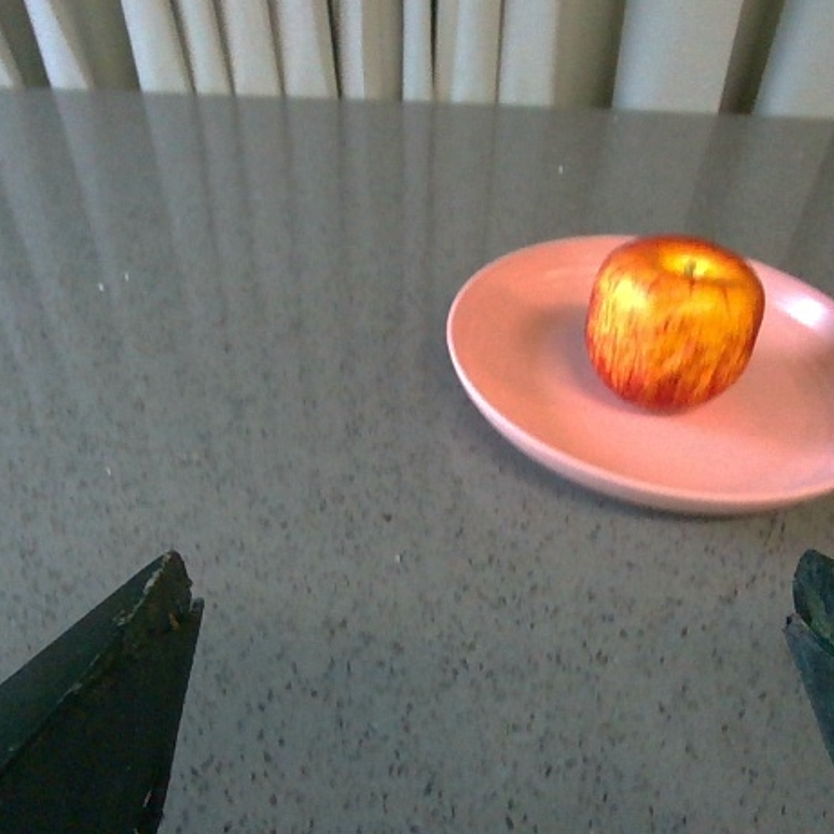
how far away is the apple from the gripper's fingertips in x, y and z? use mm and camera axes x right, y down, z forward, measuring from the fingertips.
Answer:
(92, -63, 174)
